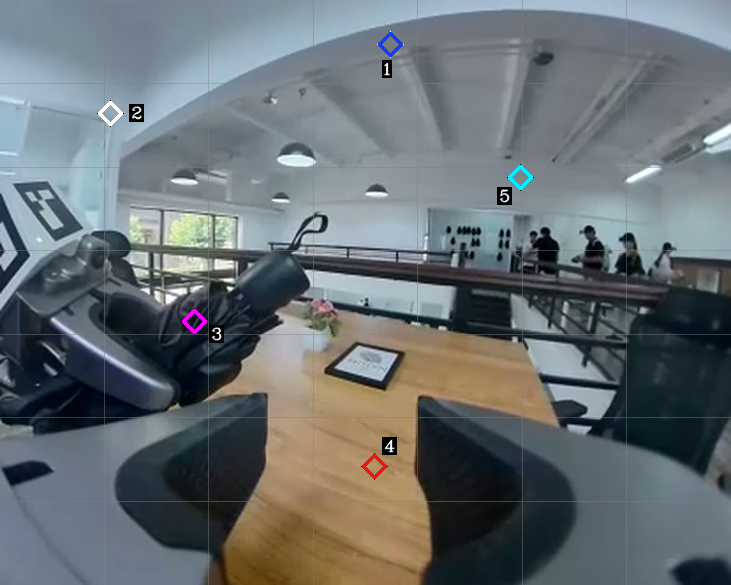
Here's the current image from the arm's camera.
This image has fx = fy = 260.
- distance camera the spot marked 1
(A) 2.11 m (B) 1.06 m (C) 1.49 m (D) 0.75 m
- (B) 1.06 m
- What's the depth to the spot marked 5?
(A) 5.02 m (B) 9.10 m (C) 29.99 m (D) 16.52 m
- (A) 5.02 m
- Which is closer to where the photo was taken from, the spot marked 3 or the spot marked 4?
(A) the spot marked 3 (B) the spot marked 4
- (A) the spot marked 3
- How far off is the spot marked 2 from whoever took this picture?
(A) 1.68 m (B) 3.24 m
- (A) 1.68 m
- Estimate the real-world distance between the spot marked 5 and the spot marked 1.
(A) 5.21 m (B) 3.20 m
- (A) 5.21 m
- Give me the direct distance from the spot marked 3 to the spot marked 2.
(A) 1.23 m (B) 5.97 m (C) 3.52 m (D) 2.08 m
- (C) 3.52 m
